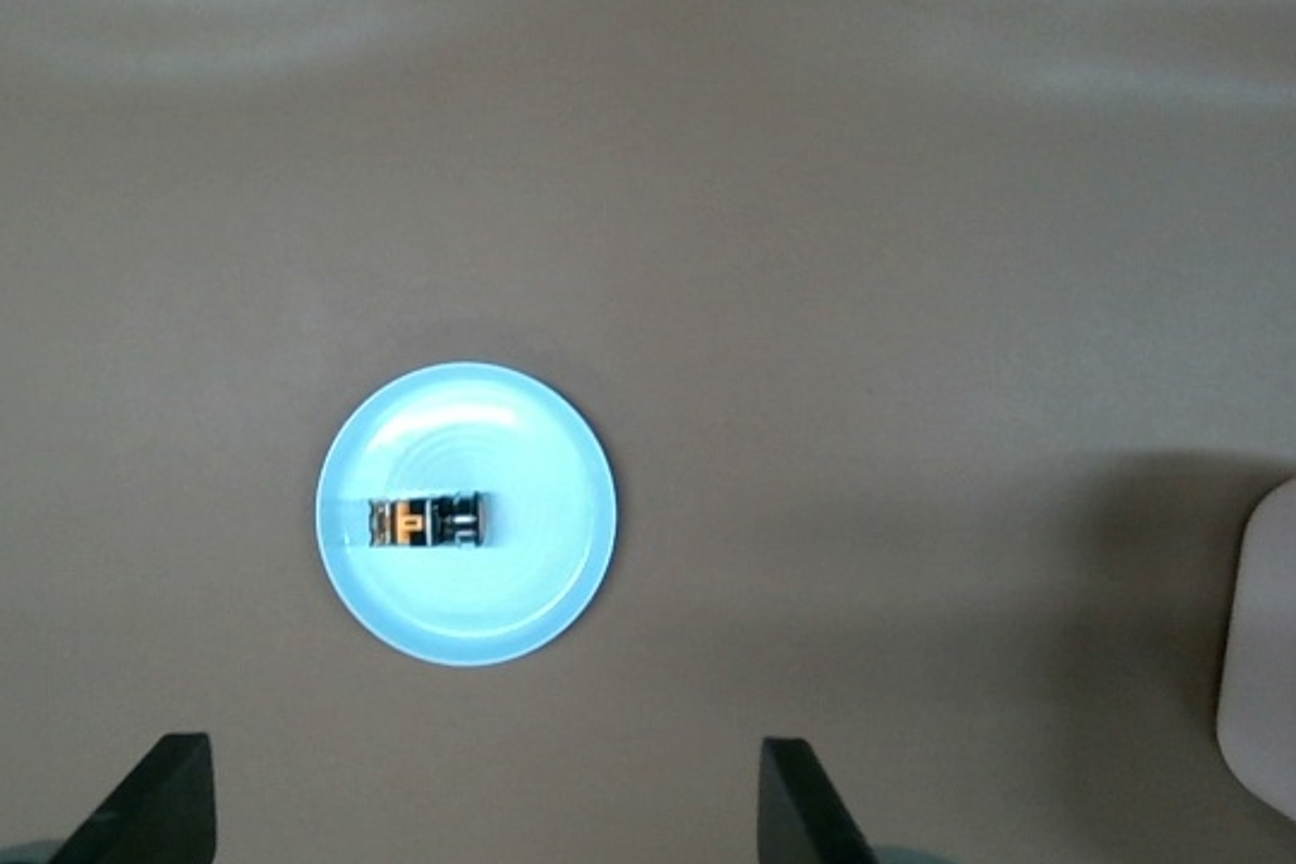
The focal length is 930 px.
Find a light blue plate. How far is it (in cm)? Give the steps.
Position in the image: (485, 429)
Opposite edges: (465, 364), (465, 664)
Span in pixels = 664 - 364 = 300 px
Physical span ≈ 18.6 cm
Depth = focal length · physical span / span in pixels = 930 · 18.6 / 300 = 57.7 cm
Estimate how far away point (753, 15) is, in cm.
57.5
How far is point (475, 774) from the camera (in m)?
0.588
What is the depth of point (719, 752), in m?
0.575
